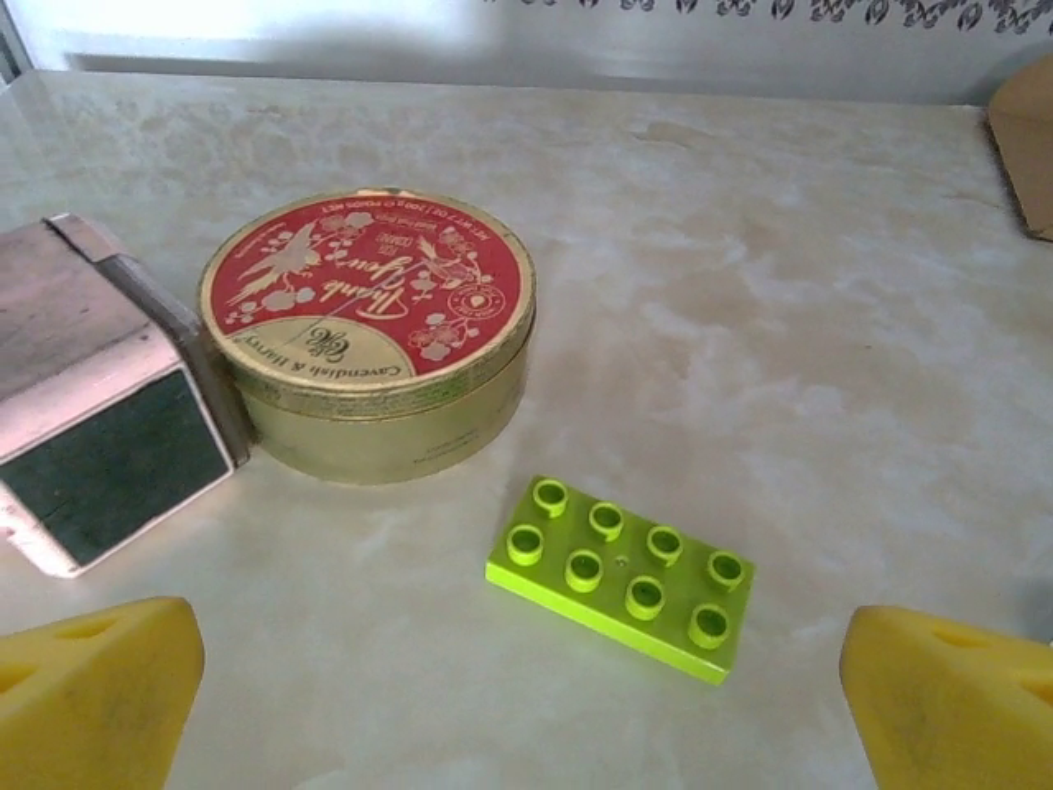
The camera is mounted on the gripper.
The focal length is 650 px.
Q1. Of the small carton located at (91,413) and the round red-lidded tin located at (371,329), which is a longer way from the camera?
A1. the round red-lidded tin

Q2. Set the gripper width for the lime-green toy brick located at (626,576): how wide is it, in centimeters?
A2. roughly 3.2 centimeters

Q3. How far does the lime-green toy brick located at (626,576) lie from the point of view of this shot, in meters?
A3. roughly 0.162 meters

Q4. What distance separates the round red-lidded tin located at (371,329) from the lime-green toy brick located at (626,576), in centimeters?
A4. roughly 9.4 centimeters

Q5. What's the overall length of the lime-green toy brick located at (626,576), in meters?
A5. roughly 0.063 meters

